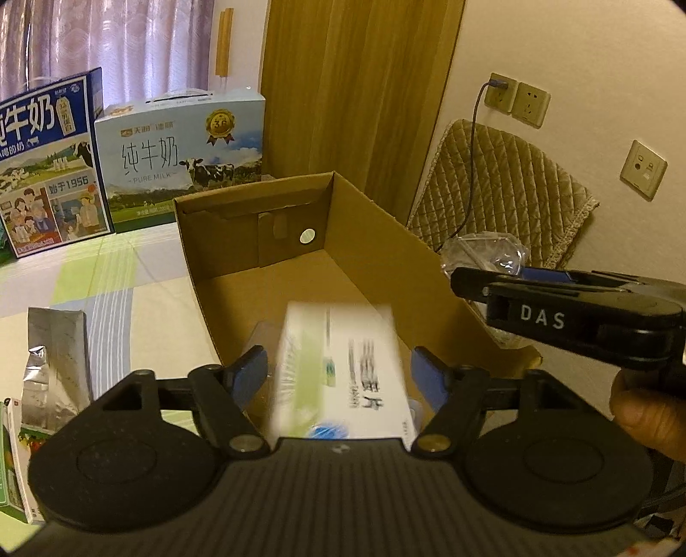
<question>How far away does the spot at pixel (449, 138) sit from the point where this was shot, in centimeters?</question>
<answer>About 71.4 cm.</answer>
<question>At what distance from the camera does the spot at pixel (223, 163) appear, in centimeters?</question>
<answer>About 47.2 cm from the camera.</answer>
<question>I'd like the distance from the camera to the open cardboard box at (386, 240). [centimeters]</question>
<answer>About 35.7 cm from the camera.</answer>
